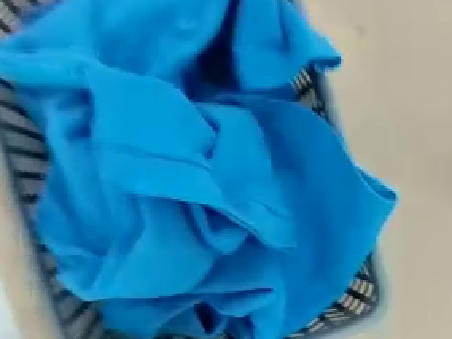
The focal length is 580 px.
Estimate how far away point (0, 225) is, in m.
0.469
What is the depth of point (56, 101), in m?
0.312
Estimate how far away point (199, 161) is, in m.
0.289
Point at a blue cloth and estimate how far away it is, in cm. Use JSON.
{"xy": [187, 220], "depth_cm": 32.8}
